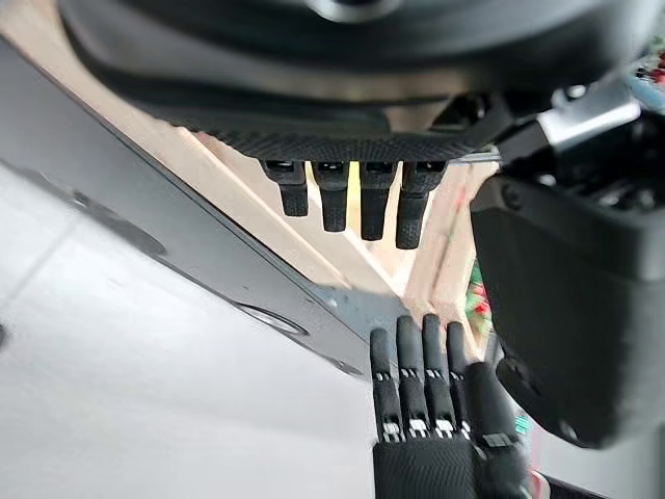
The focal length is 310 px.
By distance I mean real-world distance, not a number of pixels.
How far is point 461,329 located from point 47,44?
29.8 cm

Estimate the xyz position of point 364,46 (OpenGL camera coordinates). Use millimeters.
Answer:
(2, 30, -44)

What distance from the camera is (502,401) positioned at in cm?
17.6

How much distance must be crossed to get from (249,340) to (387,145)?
2.875 ft

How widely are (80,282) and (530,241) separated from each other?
705 mm

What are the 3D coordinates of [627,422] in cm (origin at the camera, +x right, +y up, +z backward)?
(5.8, -3.4, -6.6)

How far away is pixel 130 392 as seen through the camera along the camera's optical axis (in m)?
0.63

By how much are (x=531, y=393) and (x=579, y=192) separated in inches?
2.39

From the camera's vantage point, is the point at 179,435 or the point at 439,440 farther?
the point at 179,435

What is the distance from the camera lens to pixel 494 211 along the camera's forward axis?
0.07 metres

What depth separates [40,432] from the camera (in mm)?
522

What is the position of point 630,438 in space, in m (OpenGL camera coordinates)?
(0.062, -0.039, -0.069)

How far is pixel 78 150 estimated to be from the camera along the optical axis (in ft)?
0.68

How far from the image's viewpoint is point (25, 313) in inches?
19.48

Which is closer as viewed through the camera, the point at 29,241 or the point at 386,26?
the point at 386,26

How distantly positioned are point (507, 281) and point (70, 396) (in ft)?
2.48

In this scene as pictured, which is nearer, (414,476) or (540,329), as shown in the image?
(540,329)

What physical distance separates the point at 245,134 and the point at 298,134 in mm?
11

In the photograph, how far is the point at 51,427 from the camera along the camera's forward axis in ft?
1.76

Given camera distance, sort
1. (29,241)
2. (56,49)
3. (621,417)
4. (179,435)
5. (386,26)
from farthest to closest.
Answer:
1. (179,435)
2. (29,241)
3. (56,49)
4. (621,417)
5. (386,26)

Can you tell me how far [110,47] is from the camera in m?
0.05

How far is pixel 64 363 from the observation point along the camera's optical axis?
0.54 meters

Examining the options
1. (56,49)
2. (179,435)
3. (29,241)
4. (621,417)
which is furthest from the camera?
(179,435)
